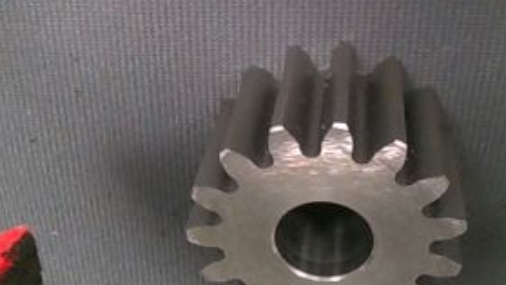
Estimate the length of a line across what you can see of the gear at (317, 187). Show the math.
Physical size ≈ 4.2 cm
Edges: (199, 171), (463, 207)
Size in pixels = sqrt((463 - 199)^2 + (207 - 171)^2) = 266 px
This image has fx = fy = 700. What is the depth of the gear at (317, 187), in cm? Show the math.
Depth = focal length * physical size / size in pixels = 700 * 4.2 / 266 = 11.1 cm
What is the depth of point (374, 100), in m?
0.111
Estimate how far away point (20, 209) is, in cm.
13.9
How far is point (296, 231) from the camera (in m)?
0.120
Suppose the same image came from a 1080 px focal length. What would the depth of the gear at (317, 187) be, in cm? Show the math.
Depth = focal length * physical size / size in pixels = 1080 * 4.2 / 266 = 17.1 cm
